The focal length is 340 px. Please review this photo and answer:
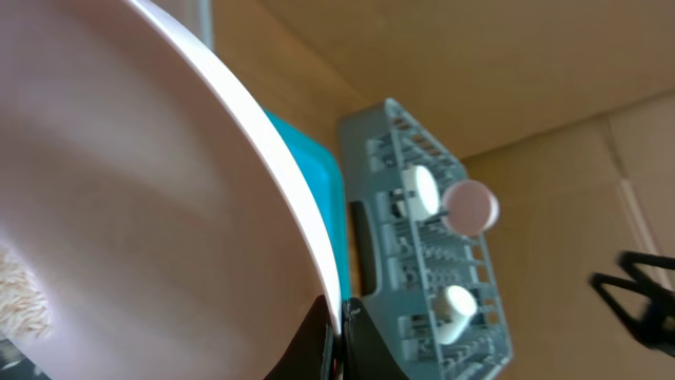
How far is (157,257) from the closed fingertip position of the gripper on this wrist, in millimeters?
64

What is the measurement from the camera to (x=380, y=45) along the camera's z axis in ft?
2.110

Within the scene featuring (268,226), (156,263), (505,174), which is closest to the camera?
(268,226)

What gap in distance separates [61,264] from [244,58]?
401mm

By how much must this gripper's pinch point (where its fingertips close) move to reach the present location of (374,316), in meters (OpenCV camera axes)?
(0.054, 0.152, 0.415)

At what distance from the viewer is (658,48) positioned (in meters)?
0.729

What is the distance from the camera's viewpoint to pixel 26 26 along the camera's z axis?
92 millimetres

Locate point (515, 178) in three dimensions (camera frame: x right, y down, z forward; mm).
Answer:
(551, -38, 1067)

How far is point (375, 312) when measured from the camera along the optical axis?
51.0cm

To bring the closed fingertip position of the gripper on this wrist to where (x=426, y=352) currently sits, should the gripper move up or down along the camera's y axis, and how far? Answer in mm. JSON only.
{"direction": "down", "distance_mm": 185}

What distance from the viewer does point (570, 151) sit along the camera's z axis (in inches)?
39.21

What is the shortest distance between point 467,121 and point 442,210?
0.964ft

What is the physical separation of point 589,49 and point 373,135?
51.8 centimetres

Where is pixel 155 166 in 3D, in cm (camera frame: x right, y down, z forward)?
(-5.6, -0.8, 10.4)

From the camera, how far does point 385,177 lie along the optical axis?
0.559 meters

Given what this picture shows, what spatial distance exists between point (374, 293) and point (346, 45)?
444mm

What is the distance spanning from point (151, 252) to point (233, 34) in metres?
0.422

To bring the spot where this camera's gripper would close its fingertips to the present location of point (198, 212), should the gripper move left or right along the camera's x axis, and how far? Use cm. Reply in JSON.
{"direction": "left", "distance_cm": 4.2}

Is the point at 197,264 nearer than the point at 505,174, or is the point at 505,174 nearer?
the point at 197,264

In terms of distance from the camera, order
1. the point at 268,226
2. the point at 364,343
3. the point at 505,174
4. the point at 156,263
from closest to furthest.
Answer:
the point at 364,343 < the point at 268,226 < the point at 156,263 < the point at 505,174

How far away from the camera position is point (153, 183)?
0.348ft

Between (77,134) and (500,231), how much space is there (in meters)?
1.119

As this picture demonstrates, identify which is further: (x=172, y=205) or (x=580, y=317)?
(x=580, y=317)

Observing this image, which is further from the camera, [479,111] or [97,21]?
[479,111]

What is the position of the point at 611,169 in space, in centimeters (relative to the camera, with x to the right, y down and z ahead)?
(74.4, -5.9, 92.6)

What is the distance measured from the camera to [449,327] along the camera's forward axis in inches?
22.86

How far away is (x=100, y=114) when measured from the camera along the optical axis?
0.102m
